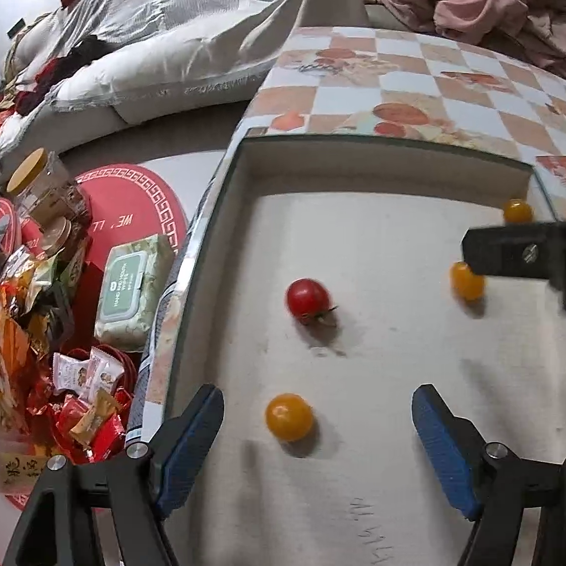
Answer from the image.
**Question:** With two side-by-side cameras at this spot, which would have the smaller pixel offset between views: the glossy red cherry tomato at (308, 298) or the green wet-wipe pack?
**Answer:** the green wet-wipe pack

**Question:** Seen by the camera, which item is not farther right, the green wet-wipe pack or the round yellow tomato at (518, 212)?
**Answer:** the green wet-wipe pack

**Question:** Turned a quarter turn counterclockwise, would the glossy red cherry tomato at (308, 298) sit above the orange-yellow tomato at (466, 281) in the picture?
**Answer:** no

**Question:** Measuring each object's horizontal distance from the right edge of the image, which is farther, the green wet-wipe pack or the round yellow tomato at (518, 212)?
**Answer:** the green wet-wipe pack

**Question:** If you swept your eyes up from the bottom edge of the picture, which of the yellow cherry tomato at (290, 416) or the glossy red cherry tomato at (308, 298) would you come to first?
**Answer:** the yellow cherry tomato

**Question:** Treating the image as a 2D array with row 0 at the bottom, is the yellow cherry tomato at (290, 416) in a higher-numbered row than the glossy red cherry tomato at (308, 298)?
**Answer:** no

